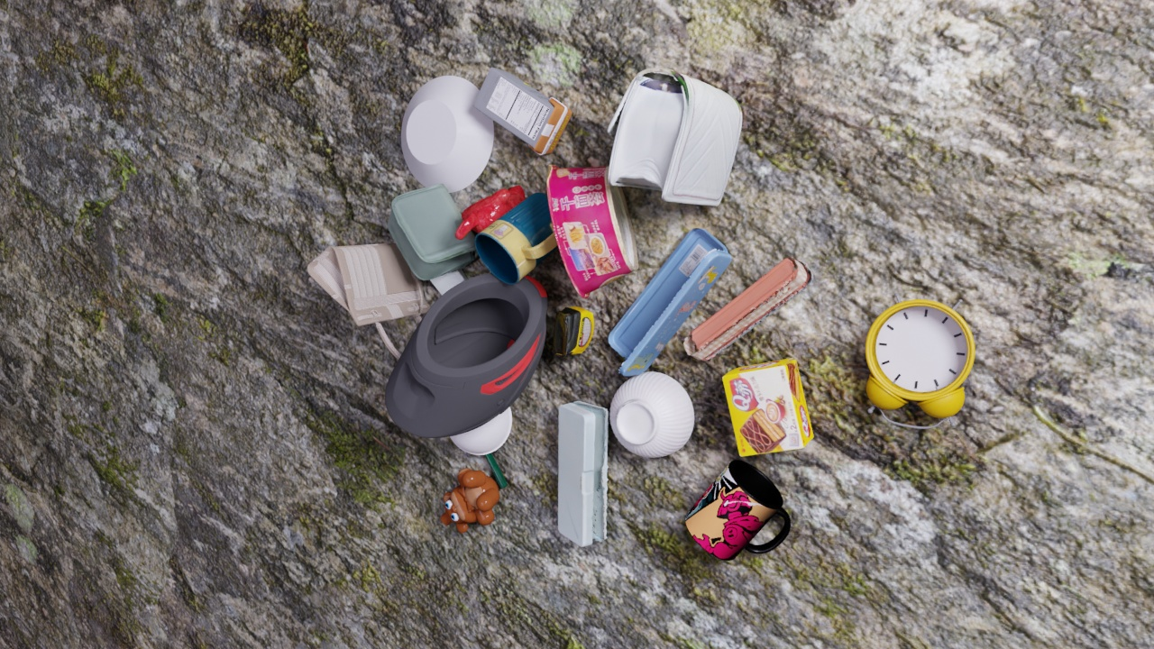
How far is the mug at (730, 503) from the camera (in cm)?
105.3
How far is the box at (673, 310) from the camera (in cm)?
107.9
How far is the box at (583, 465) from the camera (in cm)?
116.7
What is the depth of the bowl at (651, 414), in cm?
110.8
